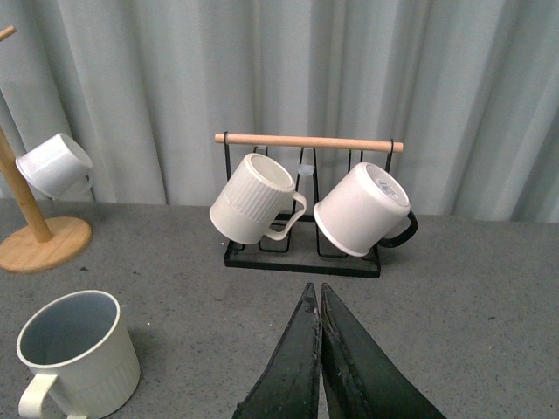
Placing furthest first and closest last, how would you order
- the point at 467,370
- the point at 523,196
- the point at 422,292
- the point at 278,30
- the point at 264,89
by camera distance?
the point at 523,196 > the point at 264,89 > the point at 278,30 > the point at 422,292 > the point at 467,370

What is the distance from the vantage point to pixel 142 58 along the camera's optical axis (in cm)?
53.0

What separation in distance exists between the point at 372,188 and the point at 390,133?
22.1 cm

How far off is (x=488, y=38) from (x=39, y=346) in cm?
63.8

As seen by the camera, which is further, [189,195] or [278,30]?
[189,195]

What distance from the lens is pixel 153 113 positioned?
1.905 ft

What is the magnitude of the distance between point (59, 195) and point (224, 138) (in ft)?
0.850

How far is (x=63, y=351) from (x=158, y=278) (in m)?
0.169

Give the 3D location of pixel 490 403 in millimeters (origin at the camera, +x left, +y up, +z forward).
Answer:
(-208, -188, 341)

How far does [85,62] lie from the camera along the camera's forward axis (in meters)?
0.502

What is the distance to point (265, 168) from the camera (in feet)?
1.447

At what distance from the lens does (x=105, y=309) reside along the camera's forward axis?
0.336 meters

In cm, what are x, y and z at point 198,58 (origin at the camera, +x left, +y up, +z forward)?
(11.9, 22.6, 50.5)

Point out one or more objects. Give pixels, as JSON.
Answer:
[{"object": "cup", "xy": [78, 353]}]

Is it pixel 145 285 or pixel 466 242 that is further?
pixel 466 242

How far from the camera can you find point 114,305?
32.4 centimetres

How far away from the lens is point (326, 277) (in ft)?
1.619

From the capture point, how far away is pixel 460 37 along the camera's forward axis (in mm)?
491
